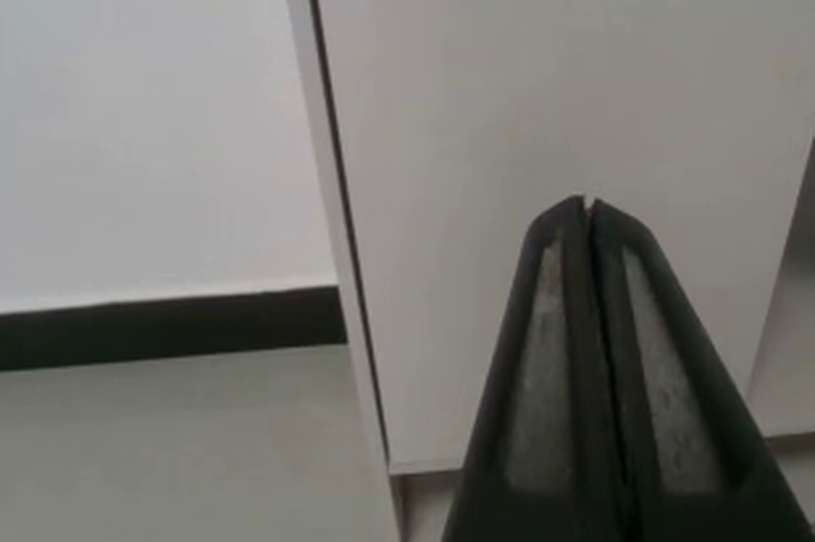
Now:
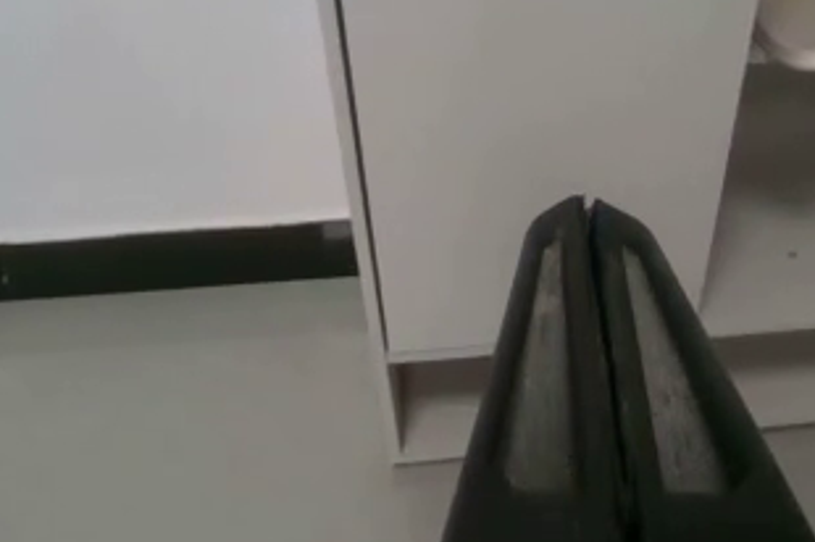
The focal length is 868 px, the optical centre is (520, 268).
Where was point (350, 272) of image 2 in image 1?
[340, 339]
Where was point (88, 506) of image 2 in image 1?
out of view
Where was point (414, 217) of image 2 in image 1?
[414, 328]
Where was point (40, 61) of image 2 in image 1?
out of view
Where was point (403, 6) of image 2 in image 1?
[400, 101]
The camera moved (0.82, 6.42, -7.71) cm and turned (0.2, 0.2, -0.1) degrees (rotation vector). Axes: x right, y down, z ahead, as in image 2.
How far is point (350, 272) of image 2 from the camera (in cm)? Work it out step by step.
In image 1: (340, 339)
Lens distortion: small
With the camera's turn undone = (340, 339) rotated by (-0.2, -0.2, 0.1) degrees = (337, 342)
Shift in y = 342 − 272 = 70 px
Pixels from centre = 342 − 268 = 74 px
Depth = (focal length × move down − pixels from centre × move ahead) / shift = (868 × 6.42 − 74 × (-7.71)) / 70 = (5572.56 − (-570.54)) / 70 = 6143.1 / 70 = 87.8 cm
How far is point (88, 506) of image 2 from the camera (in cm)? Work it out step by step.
In image 1: out of view, so can't triangulate
Estimated depth ≈ 68.4 cm
